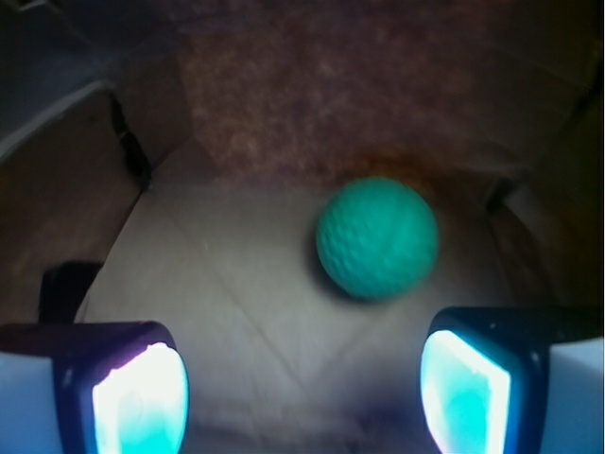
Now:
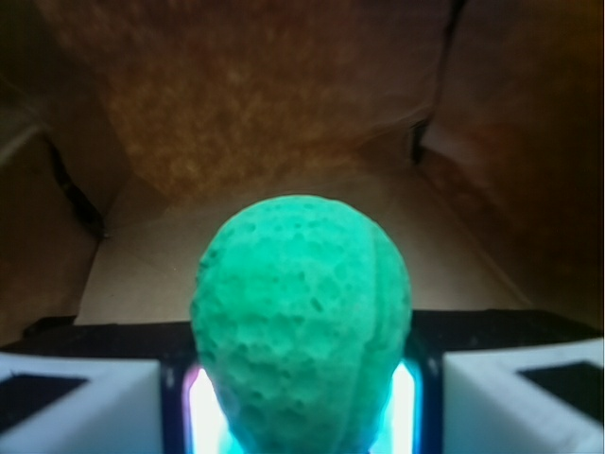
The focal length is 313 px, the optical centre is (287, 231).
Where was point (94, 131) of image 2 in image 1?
[162, 88]
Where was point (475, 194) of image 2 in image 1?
[537, 276]
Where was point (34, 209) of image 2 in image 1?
[85, 154]
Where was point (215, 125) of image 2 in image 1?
[289, 112]
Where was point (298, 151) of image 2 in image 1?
[367, 164]
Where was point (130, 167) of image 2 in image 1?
[192, 128]
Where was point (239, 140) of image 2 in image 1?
[309, 134]
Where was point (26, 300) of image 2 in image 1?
[59, 239]
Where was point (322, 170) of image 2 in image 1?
hidden
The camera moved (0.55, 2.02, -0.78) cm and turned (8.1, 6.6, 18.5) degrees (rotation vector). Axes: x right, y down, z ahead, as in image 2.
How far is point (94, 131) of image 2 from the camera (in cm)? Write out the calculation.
In image 1: (162, 88)
Lens distortion: too large to triangulate
Estimated depth ≈ 11.3 cm
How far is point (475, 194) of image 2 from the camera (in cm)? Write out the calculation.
In image 1: (537, 276)
Lens distortion: too large to triangulate
Estimated depth ≈ 13.0 cm
